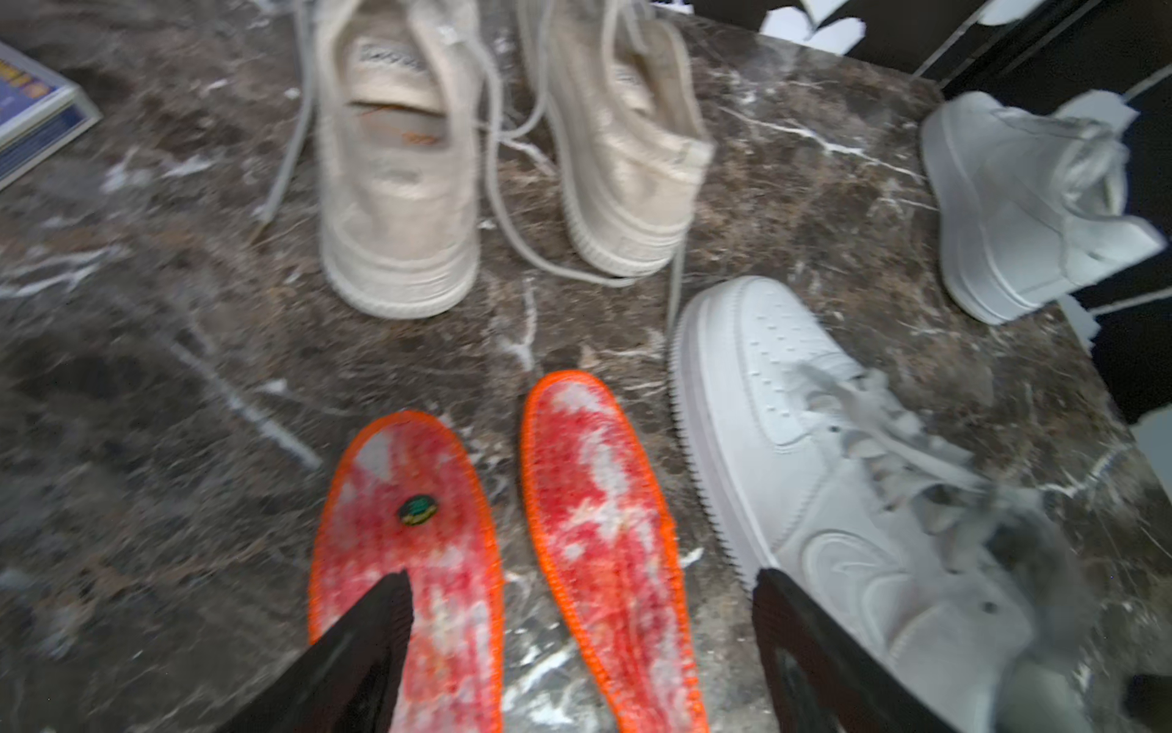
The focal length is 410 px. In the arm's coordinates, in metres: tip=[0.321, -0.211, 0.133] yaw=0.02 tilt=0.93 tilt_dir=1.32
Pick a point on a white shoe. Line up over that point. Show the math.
White shoe: at (844, 499)
Where the gripper would land: (496, 569)
Offset right in the picture ~ 0.151 m
Offset up in the picture ~ 0.027 m
Picture right, in the arm's axes = (cos(yaw), sin(yaw)) = (cos(0.02), sin(0.02)) = (1.000, 0.020)
Picture up, in the arm's axes = (-sin(yaw), cos(yaw)) = (-0.020, 1.000)
Move = offset right * picture right + offset up * picture up = 0.151 * (1.000, 0.020) + 0.027 * (-0.020, 1.000) = (0.150, 0.030) m
Goal = tip + move = (0.321, -0.211) + (0.150, 0.030) = (0.471, -0.181) m
Distance to move = sqrt(0.150**2 + 0.030**2) = 0.153 m
Already lined up (within 0.02 m)? 0.153 >= 0.02, so no
